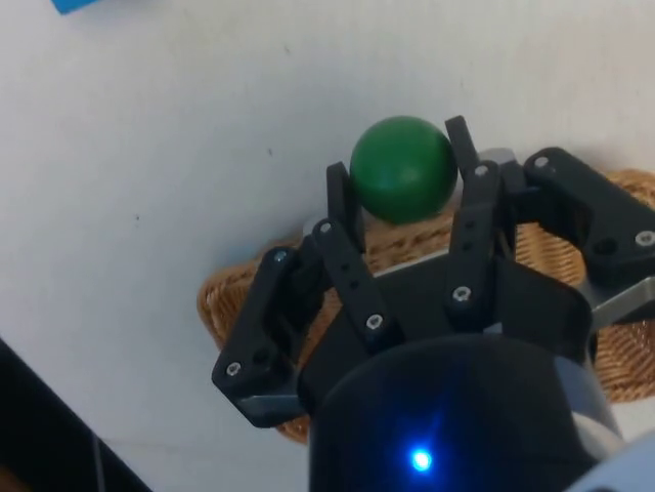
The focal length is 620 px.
### Which lies at a shorter distance from the camera: the spot at pixel (462, 59) or the spot at pixel (180, 195)?
the spot at pixel (462, 59)

### Which lies at a shorter distance from the camera: the spot at pixel (232, 235) or the spot at pixel (603, 129)?
the spot at pixel (603, 129)

### Which lies at a shorter distance from the camera: the spot at pixel (536, 240) or the spot at pixel (73, 285)?
the spot at pixel (536, 240)

### Tell me how far into the scene the spot at pixel (2, 226) sits, measured from the camera. (in centimetres) A rough figure will do. Spell it out.
forty-five centimetres

